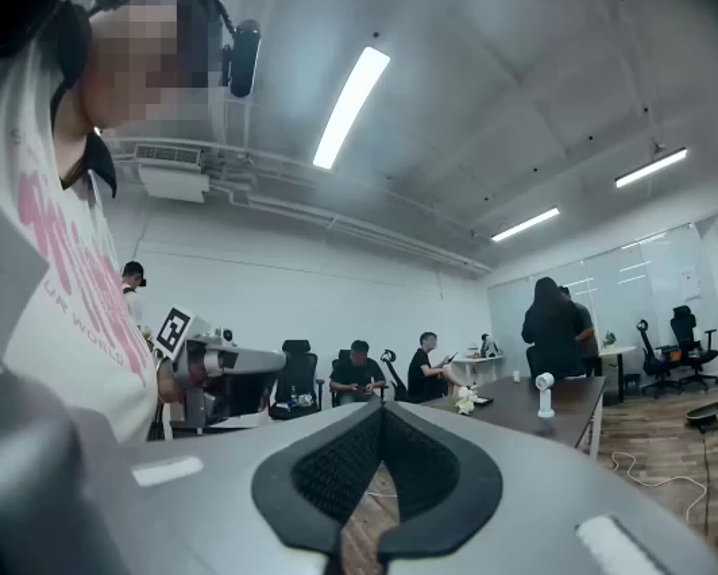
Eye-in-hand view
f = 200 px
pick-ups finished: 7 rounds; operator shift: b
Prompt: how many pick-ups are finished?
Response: 7 rounds

Prompt: What depth would a depth sensor at the camera report for the fan near <543, 394>? Answer in m.
Response: 0.6 m

Prompt: What's the extra depth of point <486, 236> beyond point <367, 145>? Answer in m.
Response: 0.7 m

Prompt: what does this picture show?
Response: it shows a wide-angle view from a gripper of an office-like room with several people, tables and chairs.

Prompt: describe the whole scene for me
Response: it's a big indoor room with white walls, long ceiling lights and a wood-look floor. several people are sitting or standing around near tables and black office chairs. a gripper with dark jaws is up close at the bottom, and someone in a white shirt with pink lettering is on the left.

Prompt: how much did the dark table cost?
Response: i can't tell what the table cost from a photo.

Prompt: How far is point <486, 236> to the fan near <543, 394>? Answer in m.
Response: 3.5 m

Prompt: What's the camera's distance to point <522, 271>? Answer in m.
Response: 3.6 m

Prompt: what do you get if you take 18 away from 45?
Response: 45 minus 18 is 27.

